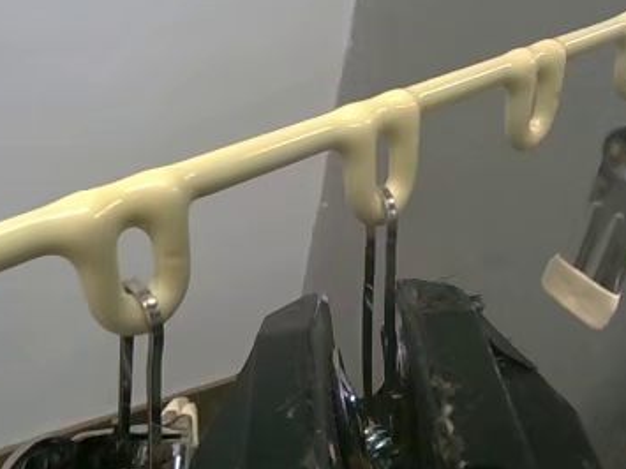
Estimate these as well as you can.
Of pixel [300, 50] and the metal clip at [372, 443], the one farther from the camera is pixel [300, 50].
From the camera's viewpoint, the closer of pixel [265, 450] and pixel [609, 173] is pixel [265, 450].
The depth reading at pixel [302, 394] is 7.8 cm.
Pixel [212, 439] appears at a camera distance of 7.6 cm.
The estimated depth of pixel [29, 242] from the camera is 8.7 cm.
